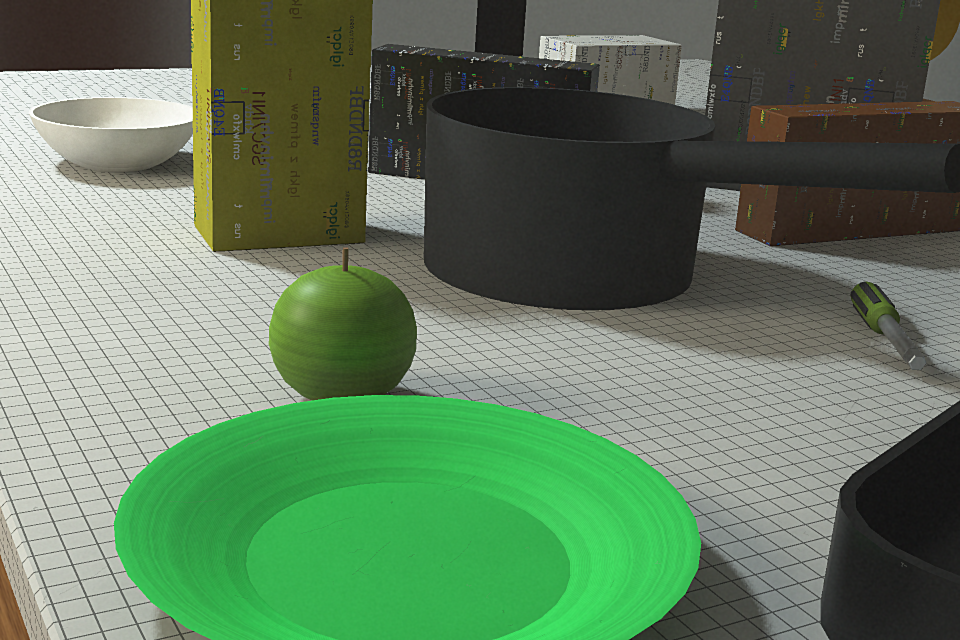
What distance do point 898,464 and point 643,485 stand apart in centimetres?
9.0

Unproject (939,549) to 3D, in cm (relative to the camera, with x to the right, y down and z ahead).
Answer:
(16.9, 8.4, 46.6)

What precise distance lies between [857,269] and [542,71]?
27.0 centimetres

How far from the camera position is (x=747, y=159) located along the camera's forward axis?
64.1 centimetres

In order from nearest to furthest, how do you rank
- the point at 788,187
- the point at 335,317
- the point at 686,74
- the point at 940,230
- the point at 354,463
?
the point at 354,463
the point at 335,317
the point at 788,187
the point at 940,230
the point at 686,74

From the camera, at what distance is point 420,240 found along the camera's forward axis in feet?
2.679

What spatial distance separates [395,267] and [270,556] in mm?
347

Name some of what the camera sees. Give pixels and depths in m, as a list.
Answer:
- screwdriver (885, 321): 0.681 m
- plate (405, 526): 0.456 m

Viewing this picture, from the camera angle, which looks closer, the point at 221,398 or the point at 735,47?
the point at 221,398

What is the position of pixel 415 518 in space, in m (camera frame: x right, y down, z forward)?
(-0.023, 0.072, 0.462)

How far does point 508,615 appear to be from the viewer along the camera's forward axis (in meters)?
0.406

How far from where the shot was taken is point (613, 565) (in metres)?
0.428

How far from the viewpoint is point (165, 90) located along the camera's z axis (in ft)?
4.144

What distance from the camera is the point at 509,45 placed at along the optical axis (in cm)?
411.5

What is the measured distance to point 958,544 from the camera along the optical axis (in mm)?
470

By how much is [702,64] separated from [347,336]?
125.1 cm

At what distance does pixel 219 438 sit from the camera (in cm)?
47.7

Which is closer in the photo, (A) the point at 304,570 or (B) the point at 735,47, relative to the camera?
(A) the point at 304,570
